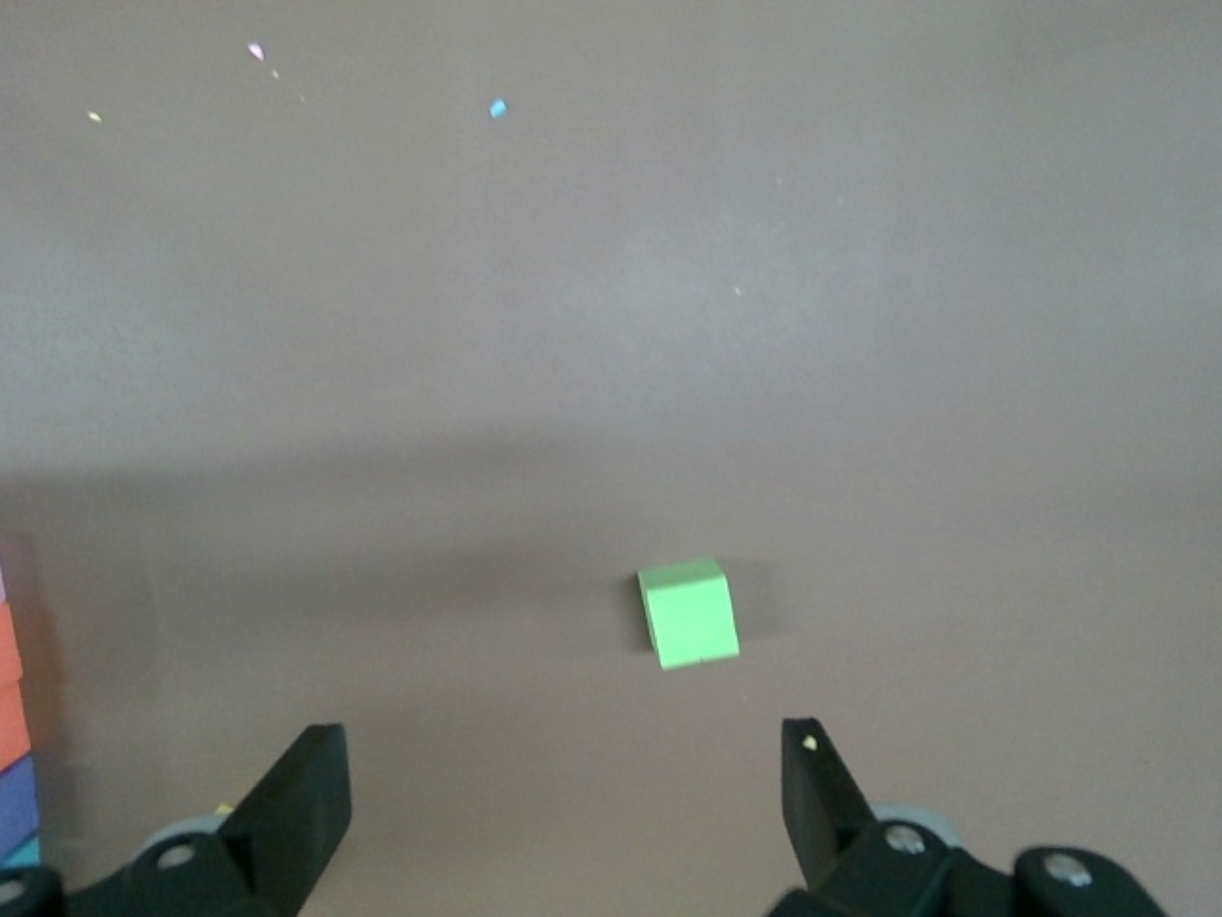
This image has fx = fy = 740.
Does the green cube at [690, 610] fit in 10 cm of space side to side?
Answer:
Yes
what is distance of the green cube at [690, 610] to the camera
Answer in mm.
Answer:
The camera is 537 mm from the green cube at [690, 610].
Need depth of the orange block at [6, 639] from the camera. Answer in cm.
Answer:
It's roughly 56.4 cm from the lens.
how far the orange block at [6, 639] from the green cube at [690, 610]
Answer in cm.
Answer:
Looks like 52.5 cm.
